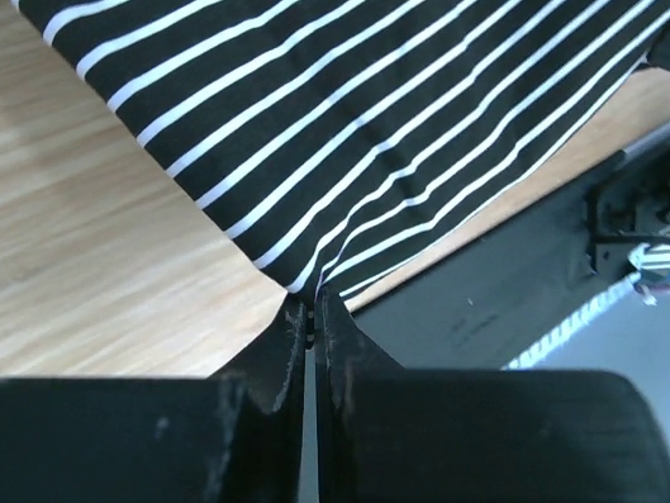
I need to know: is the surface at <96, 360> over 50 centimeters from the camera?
no
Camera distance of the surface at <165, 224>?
19.2 centimeters
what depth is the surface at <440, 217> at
15.7 centimeters
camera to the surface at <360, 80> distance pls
14.7 centimeters
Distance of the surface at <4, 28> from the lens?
14.4 centimeters
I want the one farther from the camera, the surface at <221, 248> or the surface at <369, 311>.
the surface at <369, 311>
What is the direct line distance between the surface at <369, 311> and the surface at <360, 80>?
14.3 centimeters
